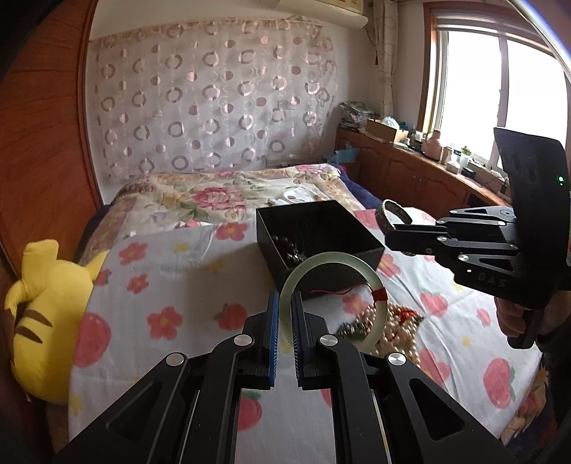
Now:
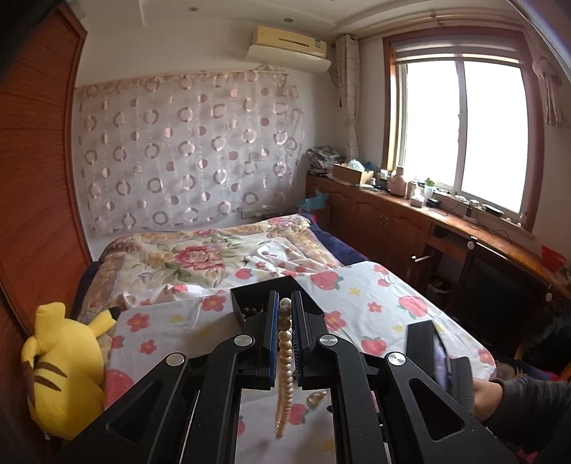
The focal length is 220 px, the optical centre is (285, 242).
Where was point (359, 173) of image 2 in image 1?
[394, 131]
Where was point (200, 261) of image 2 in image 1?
[219, 202]
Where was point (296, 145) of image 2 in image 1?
[328, 96]
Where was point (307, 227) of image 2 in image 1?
[337, 176]
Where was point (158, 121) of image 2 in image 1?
[182, 66]
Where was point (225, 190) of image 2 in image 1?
[250, 136]
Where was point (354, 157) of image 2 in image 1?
[389, 115]
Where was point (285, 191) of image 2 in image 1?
[314, 142]
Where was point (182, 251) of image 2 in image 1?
[201, 191]
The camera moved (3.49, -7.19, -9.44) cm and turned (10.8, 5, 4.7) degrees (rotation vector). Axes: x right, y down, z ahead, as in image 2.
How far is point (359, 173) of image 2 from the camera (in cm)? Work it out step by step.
Match in image 1: (394, 131)
Lens distortion: too large to triangulate
Depth: about 174.3 cm
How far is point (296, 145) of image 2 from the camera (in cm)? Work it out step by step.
Match in image 1: (328, 96)
Lens distortion: too large to triangulate
Depth: about 215.8 cm
